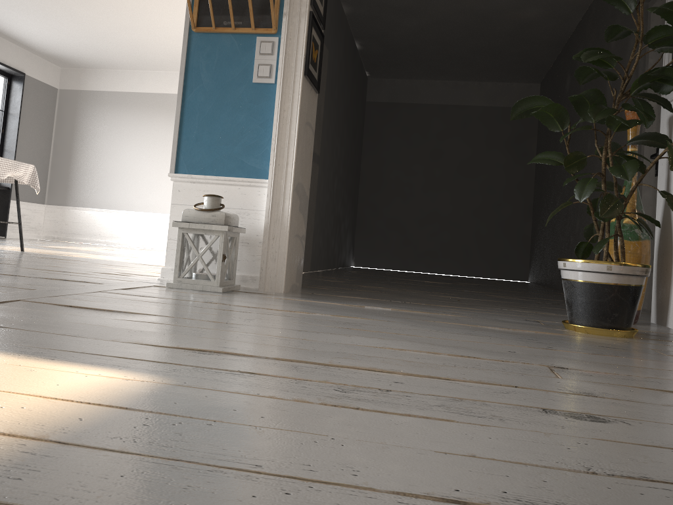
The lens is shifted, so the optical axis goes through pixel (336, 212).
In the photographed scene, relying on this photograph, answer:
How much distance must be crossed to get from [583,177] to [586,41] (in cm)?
148

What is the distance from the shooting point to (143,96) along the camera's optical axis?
986 cm

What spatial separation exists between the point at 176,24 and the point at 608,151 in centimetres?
649

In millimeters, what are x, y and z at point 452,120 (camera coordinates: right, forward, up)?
(1794, 8994, 1424)

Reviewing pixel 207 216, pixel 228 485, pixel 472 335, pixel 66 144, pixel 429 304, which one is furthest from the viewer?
pixel 66 144

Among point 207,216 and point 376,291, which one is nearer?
point 207,216

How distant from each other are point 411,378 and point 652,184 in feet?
12.3

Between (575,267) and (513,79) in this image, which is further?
(513,79)

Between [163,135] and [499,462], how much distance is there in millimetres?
9655

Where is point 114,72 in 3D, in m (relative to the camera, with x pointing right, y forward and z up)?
(-3.80, 9.97, 2.41)

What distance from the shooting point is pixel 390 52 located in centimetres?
798

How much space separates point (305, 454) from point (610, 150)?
2140 millimetres

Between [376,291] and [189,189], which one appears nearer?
[189,189]

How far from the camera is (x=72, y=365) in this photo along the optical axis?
3.55 feet

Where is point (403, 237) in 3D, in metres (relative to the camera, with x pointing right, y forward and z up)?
(1.04, 8.98, -0.39)

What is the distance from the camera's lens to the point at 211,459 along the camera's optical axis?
2.23ft

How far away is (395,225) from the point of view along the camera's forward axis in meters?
9.01

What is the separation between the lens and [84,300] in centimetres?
205

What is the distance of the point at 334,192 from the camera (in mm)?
6922

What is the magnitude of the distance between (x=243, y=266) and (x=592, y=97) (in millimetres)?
1889

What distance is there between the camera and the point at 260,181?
3125 mm

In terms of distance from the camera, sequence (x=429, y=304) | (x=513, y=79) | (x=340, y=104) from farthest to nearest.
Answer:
(x=513, y=79)
(x=340, y=104)
(x=429, y=304)

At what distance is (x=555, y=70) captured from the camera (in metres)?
7.67
